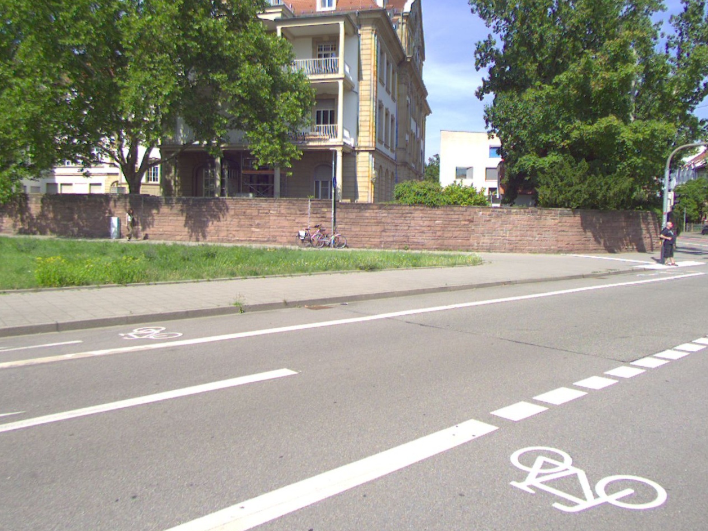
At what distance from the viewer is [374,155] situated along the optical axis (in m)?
39.5

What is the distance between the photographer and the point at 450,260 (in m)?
19.1

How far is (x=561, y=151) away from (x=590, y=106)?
2.63 m

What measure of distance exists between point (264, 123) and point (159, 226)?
7.70m

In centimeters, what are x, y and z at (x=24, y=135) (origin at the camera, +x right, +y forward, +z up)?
(-1506, 2453, 569)

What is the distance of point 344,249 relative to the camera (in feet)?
72.4

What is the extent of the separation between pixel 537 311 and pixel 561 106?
30.3 meters

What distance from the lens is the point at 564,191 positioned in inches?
1171

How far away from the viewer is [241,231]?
91.5 feet

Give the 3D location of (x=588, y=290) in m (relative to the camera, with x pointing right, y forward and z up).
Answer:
(5.77, 14.15, -0.57)

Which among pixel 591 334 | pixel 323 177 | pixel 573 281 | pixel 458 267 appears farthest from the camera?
pixel 323 177

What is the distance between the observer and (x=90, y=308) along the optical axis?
880 cm

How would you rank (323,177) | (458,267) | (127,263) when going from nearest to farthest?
1. (127,263)
2. (458,267)
3. (323,177)

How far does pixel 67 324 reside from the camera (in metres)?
7.89

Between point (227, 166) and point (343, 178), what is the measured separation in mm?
8357

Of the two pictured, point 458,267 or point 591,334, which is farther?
point 458,267

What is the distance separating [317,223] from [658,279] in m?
14.9

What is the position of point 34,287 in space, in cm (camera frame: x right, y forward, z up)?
(-595, 1014, -39)

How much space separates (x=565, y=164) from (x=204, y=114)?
18807mm

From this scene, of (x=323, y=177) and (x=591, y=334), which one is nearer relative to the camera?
(x=591, y=334)

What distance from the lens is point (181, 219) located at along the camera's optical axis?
28522 millimetres

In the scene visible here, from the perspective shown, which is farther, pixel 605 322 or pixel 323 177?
pixel 323 177

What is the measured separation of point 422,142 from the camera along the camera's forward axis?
2804 inches
